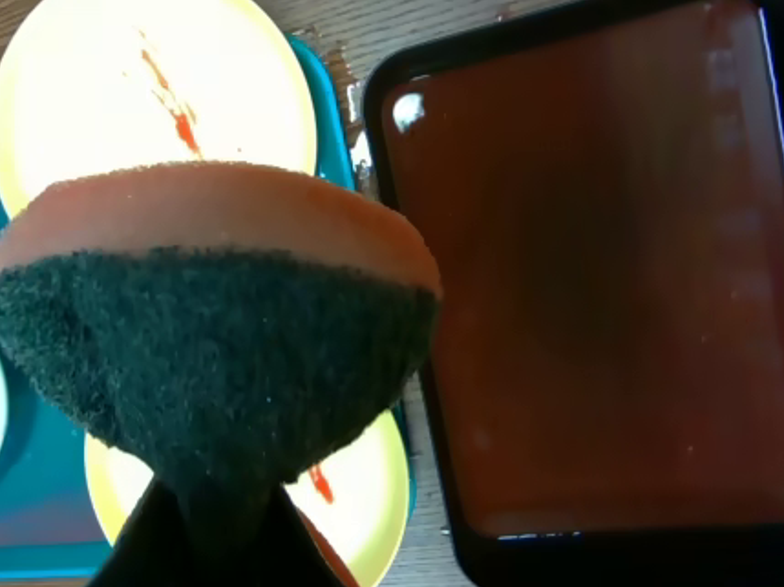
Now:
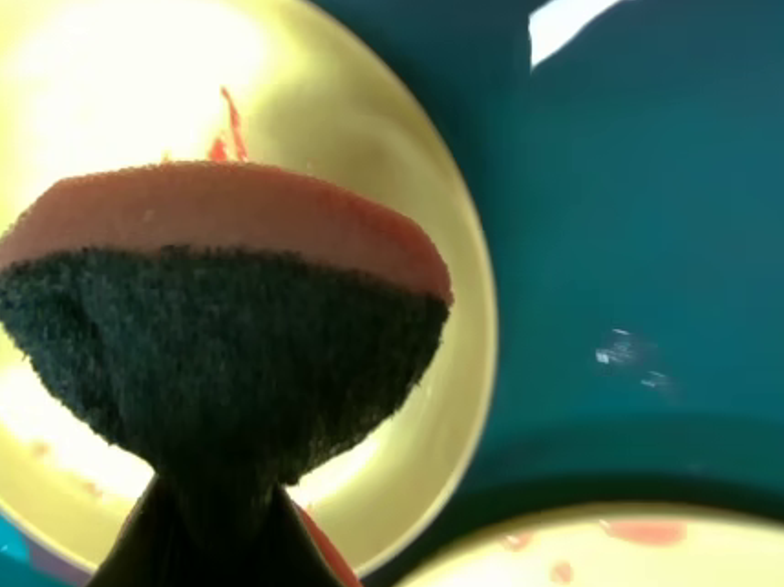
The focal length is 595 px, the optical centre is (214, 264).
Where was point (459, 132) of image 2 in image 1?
hidden
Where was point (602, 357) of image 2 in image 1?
hidden
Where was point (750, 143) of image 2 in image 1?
hidden
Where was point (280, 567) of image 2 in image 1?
on the gripper
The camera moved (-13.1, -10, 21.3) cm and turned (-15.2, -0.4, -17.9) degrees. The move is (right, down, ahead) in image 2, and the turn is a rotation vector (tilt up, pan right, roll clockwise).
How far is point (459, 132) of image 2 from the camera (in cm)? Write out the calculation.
Match in image 1: hidden, so can't triangulate
Estimated depth ≈ 14.4 cm
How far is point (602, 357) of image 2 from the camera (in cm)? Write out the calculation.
Match in image 1: hidden, so can't triangulate
Estimated depth ≈ 14.7 cm
